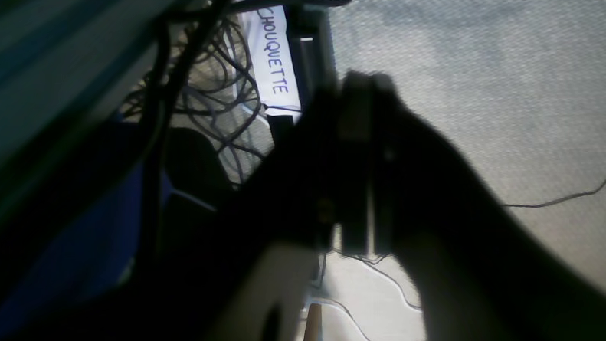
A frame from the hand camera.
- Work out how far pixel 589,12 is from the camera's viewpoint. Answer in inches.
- 18.2 in
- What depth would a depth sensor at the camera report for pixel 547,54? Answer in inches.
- 19.9 in
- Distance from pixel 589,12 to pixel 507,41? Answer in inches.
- 4.0 in
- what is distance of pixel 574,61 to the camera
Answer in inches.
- 20.0 in
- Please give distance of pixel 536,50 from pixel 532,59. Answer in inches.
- 0.5 in
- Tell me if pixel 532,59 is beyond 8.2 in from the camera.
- yep
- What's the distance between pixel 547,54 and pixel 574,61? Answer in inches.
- 1.6 in
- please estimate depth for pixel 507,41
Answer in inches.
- 19.8 in
